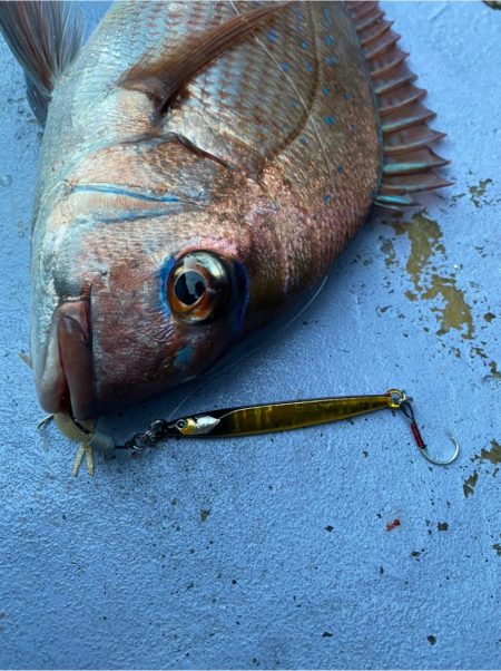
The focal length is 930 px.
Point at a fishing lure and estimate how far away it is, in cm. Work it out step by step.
Position in the image: (256, 422)
Edges: (72, 436), (450, 433)
Apparent span = sqrt((450 - 72)^2 + (436 - 433)^2) = 378 px
Real span: about 13.7 cm
Depth = focal length * real span / apparent span = 930 * 13.7 / 378 = 33.7 cm
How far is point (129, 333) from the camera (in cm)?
29.3
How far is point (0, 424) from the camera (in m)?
0.333
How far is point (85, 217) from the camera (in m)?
0.297
